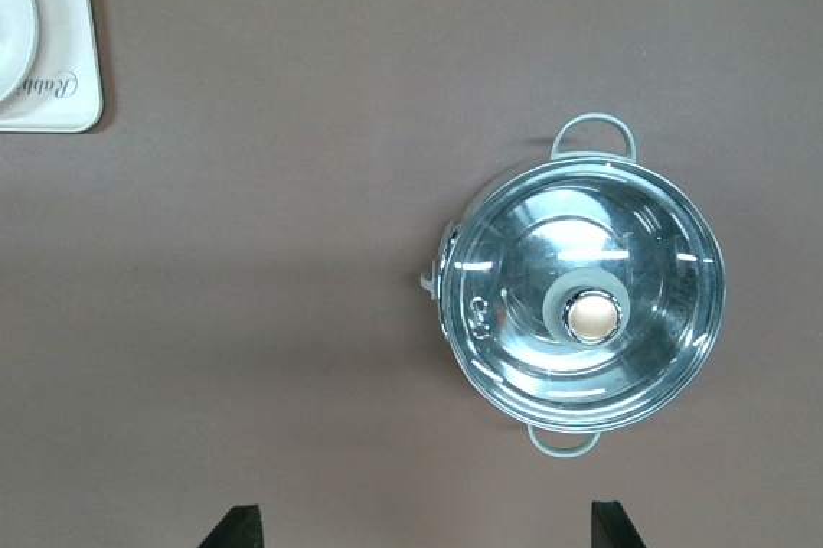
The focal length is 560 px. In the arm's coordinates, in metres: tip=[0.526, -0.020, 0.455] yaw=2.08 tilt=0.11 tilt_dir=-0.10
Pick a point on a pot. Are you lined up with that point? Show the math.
Pot: at (574, 284)
Spot straight below the gripper: (472, 297)
Error right in the picture ≈ 0.083 m
Error up in the picture ≈ 0.019 m
Picture right, in the arm's axes = (cos(yaw), sin(yaw)) = (cos(2.08), sin(2.08)) = (-0.487, 0.873)
Picture up, in the arm's axes = (-sin(yaw), cos(yaw)) = (-0.873, -0.487)
Move = error right × picture right + error up × picture up = 0.083 × (-0.487, 0.873) + 0.019 × (-0.873, -0.487) = (-0.057, 0.063) m
New position = tip + move = (0.526, -0.020) + (-0.057, 0.063) = (0.469, 0.043) m
Distance to move = √((-0.057)² + 0.063²) = 0.085 m
Lined up (within 0.02 m)? 0.085 ≥ 0.02, so no
